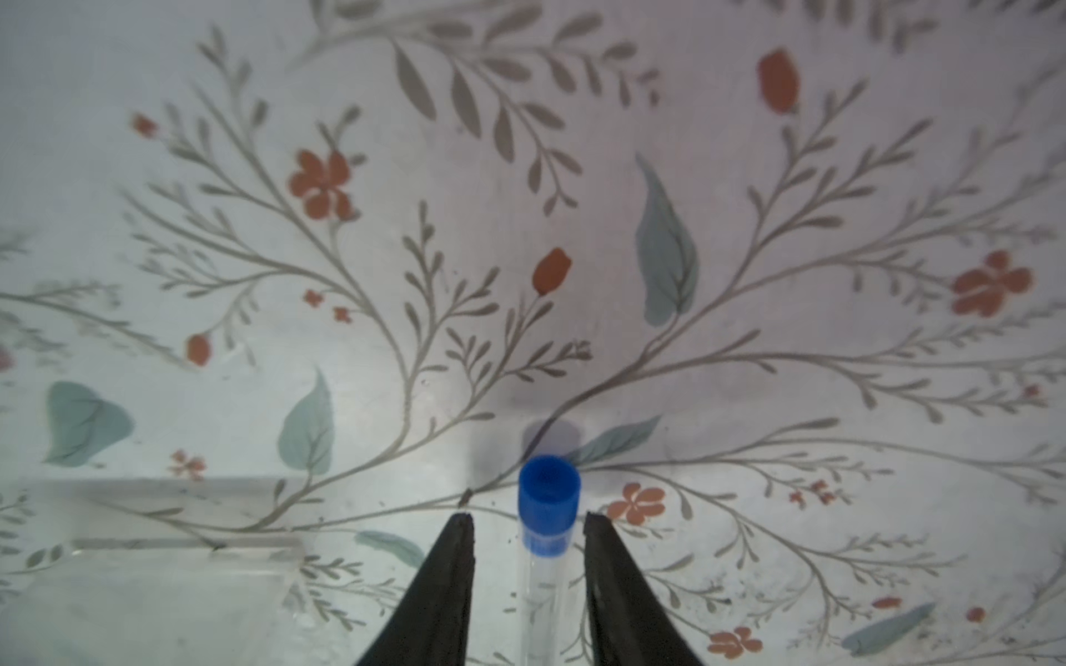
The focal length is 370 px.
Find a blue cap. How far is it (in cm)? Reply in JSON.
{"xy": [549, 479], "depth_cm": 9.2}
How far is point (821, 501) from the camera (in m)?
0.104
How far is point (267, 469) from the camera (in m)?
0.103
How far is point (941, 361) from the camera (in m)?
0.086
